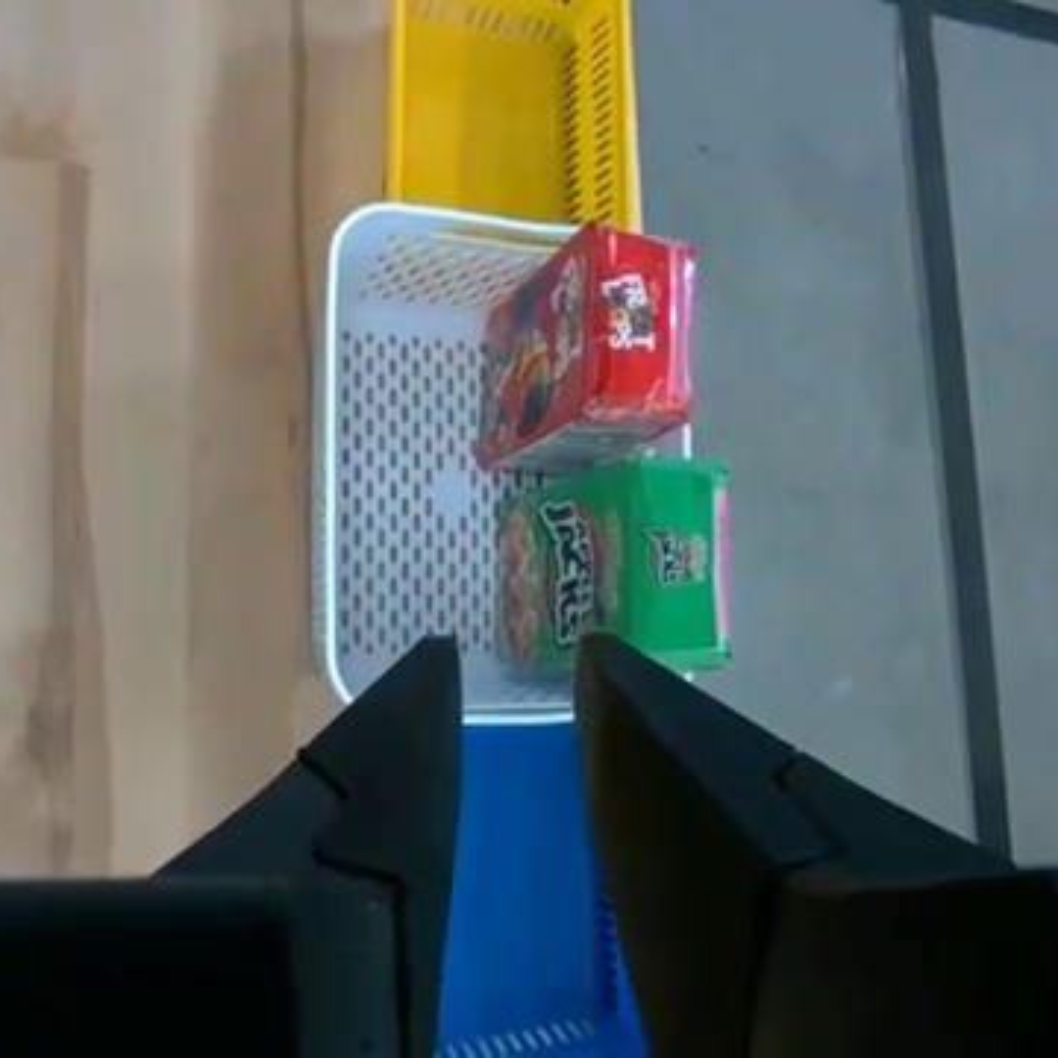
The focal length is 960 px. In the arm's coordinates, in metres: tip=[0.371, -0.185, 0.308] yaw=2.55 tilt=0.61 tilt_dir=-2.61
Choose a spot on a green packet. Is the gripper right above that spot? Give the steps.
Green packet: at (624, 565)
Where the gripper would land: (260, 692)
Offset right in the image ≈ 0.115 m
Offset up in the image ≈ 0.045 m
Image right, in the arm's axes = (cos(yaw), sin(yaw)) = (cos(2.55), sin(2.55)) = (-0.830, 0.558)
Image up, in the arm's axes = (-sin(yaw), cos(yaw)) = (-0.558, -0.830)
Move = offset right * image right + offset up * image up = 0.115 * (-0.830, 0.558) + 0.045 * (-0.558, -0.830) = (-0.121, 0.027) m
Target = tip + move = (0.371, -0.185) + (-0.121, 0.027) = (0.250, -0.158) m
Distance to move = sqrt((-0.121)^2 + 0.027^2) = 0.124 m
Lined up (within 0.02 m)? 0.124 >= 0.02, so no
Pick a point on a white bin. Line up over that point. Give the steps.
White bin: at (392, 468)
Where the gripper would land: (260, 692)
Offset right in the image ≈ 0.055 m
Offset up in the image ≈ 0.101 m
Image right, in the arm's axes = (cos(yaw), sin(yaw)) = (cos(2.55), sin(2.55)) = (-0.830, 0.558)
Image up, in the arm's axes = (-sin(yaw), cos(yaw)) = (-0.558, -0.830)
Move = offset right * image right + offset up * image up = 0.055 * (-0.830, 0.558) + 0.101 * (-0.558, -0.830) = (-0.102, -0.053) m
Target = tip + move = (0.371, -0.185) + (-0.102, -0.053) = (0.269, -0.238) m
Distance to move = sqrt((-0.102)^2 + (-0.053)^2) = 0.115 m
Lined up before moving (within 0.02 m)? 0.115 >= 0.02, so no
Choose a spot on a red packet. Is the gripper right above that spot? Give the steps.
Red packet: at (598, 336)
Where the gripper would land: (260, 692)
Offset right in the image ≈ 0.100 m
Offset up in the image ≈ 0.124 m
Image right, in the arm's axes = (cos(yaw), sin(yaw)) = (cos(2.55), sin(2.55)) = (-0.830, 0.558)
Image up, in the arm's axes = (-sin(yaw), cos(yaw)) = (-0.558, -0.830)
Move = offset right * image right + offset up * image up = 0.100 * (-0.830, 0.558) + 0.124 * (-0.558, -0.830) = (-0.152, -0.047) m
Target = tip + move = (0.371, -0.185) + (-0.152, -0.047) = (0.219, -0.232) m
Distance to move = sqrt((-0.152)^2 + (-0.047)^2) = 0.159 m
Lined up (within 0.02 m)? 0.159 >= 0.02, so no
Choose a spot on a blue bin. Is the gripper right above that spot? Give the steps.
Blue bin: at (524, 880)
Where the gripper would land: (260, 692)
Offset right in the image ≈ 0.121 m
Offset up in the image ≈ -0.082 m
Image right, in the arm's axes = (cos(yaw), sin(yaw)) = (cos(2.55), sin(2.55)) = (-0.830, 0.558)
Image up, in the arm's axes = (-sin(yaw), cos(yaw)) = (-0.558, -0.830)
Move = offset right * image right + offset up * image up = 0.121 * (-0.830, 0.558) + (-0.082) * (-0.558, -0.830) = (-0.055, 0.136) m
Target = tip + move = (0.371, -0.185) + (-0.055, 0.136) = (0.316, -0.049) m
Distance to move = sqrt((-0.055)^2 + 0.136^2) = 0.147 m
Lined up (within 0.02 m)? 0.147 >= 0.02, so no
